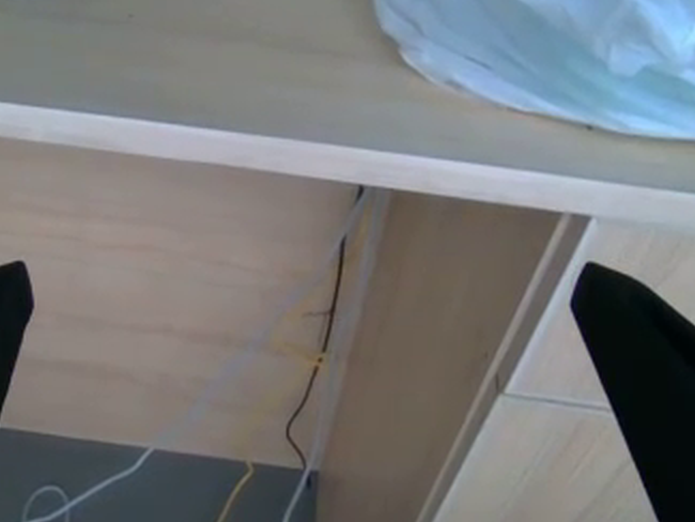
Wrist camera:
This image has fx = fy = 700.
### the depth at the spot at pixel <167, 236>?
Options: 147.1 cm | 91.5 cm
91.5 cm

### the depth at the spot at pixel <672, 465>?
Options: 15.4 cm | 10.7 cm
10.7 cm

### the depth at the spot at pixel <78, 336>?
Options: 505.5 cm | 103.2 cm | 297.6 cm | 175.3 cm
103.2 cm

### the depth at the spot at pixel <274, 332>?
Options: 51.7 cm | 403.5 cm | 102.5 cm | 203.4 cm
102.5 cm

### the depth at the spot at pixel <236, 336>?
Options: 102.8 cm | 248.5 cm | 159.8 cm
102.8 cm

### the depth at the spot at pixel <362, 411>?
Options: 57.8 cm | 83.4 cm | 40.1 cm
83.4 cm

